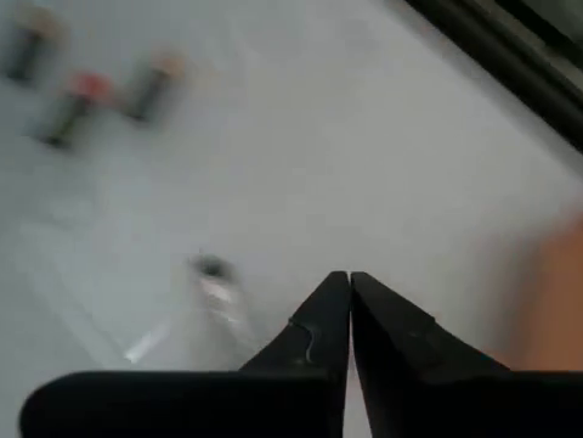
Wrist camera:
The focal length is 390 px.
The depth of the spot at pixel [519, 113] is 10 inches.
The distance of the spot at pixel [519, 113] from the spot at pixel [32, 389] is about 12 inches.
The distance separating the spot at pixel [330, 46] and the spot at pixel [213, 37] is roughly 3 inches.
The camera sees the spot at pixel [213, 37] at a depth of 10 inches.
